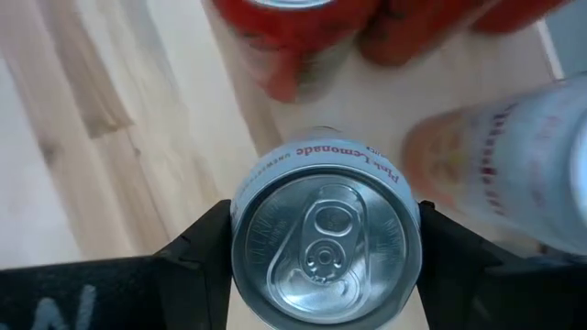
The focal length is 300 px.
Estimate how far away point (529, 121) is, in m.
0.094
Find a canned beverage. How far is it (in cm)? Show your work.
Location: (326, 247)
Opposite edges: (233, 234), (419, 230)
Size in the image = √((419 - 233)² + (234 - 230)²) = 186 px
Actual size ≈ 5.0 cm
Depth = focal length × actual size / size in the image = 300 × 5.0 / 186 = 8.1 cm
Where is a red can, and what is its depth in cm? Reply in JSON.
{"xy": [496, 21], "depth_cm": 19.7}
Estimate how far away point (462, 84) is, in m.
0.207
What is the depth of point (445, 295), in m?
0.078
